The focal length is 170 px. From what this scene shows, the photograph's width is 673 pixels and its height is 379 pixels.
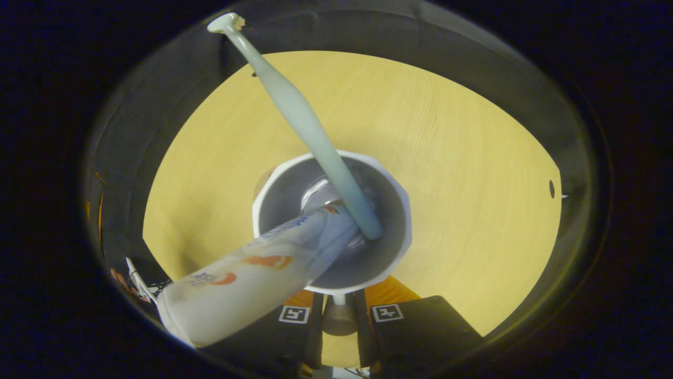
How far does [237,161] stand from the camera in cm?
20.1

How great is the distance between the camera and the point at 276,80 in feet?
0.174

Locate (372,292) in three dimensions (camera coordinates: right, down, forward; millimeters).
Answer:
(21, 67, 85)

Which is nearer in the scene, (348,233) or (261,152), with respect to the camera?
(348,233)

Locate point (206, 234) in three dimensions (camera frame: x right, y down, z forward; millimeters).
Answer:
(-193, 67, 187)

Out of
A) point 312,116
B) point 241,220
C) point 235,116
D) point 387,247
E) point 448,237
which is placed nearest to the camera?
point 312,116

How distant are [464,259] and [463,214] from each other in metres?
0.062

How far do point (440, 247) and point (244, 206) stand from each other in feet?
0.769

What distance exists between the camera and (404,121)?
0.608ft

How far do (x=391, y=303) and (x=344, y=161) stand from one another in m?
0.091

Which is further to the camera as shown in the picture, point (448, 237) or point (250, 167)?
point (250, 167)

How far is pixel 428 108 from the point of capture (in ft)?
0.611

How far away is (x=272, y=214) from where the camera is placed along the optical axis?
94 mm

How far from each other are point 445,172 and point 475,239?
0.329ft

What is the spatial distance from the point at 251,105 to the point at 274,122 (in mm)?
81

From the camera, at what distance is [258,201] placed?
0.082m

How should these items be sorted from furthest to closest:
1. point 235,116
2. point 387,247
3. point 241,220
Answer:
point 235,116 → point 241,220 → point 387,247

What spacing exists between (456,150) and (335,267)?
0.666 ft

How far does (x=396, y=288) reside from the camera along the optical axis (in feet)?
0.282

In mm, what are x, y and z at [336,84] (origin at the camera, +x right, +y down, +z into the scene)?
(-2, -193, 211)

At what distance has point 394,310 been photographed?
61mm

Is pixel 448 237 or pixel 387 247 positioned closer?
pixel 387 247

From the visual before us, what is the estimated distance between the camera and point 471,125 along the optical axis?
174 mm
